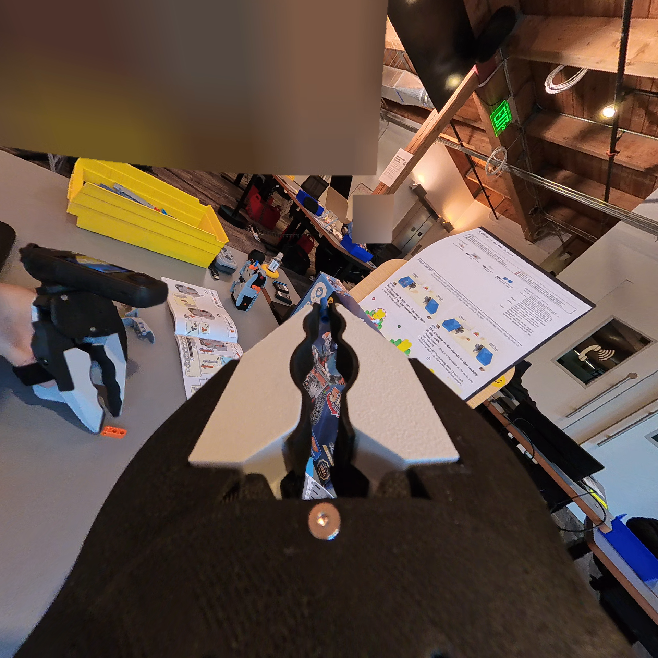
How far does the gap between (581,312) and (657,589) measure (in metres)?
1.541

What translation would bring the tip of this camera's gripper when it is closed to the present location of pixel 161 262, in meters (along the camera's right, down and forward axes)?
(-0.385, -0.142, 0.486)

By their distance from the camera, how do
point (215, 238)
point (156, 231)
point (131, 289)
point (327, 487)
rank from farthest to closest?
point (215, 238), point (156, 231), point (327, 487), point (131, 289)

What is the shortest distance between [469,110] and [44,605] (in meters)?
5.979

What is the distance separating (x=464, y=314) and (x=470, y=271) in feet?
0.323

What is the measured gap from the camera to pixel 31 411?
0.962 ft

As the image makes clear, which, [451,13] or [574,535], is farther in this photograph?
[451,13]

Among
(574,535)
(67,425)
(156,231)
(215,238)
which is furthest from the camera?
(574,535)

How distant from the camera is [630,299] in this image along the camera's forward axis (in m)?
3.297

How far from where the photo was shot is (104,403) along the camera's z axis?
342mm

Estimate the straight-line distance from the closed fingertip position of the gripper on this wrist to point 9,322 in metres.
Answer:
0.325

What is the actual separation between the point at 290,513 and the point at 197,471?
0.025 meters

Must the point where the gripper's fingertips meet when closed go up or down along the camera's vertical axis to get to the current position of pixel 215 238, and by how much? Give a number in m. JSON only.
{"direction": "up", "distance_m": 0.210}

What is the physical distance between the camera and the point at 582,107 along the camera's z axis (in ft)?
10.652

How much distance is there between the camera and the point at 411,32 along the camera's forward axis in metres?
2.486

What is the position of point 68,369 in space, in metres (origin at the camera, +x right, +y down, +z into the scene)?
(-0.257, 0.040, 0.272)

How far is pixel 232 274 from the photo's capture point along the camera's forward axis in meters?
0.807

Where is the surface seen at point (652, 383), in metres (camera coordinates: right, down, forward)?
(3.579, 0.605, 3.055)

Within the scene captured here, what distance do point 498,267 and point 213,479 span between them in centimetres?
64.9

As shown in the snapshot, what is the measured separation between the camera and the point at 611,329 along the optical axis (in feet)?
10.985

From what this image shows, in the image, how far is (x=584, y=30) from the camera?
2428mm

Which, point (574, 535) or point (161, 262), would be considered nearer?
point (161, 262)

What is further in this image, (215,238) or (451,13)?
(451,13)

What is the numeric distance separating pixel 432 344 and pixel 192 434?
1.680 ft

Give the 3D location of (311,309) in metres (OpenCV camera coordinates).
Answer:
(-0.008, -0.009, 0.123)

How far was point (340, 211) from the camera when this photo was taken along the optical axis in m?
2.731

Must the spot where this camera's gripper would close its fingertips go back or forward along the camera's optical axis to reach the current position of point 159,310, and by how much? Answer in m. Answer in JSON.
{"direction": "forward", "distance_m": 0.365}
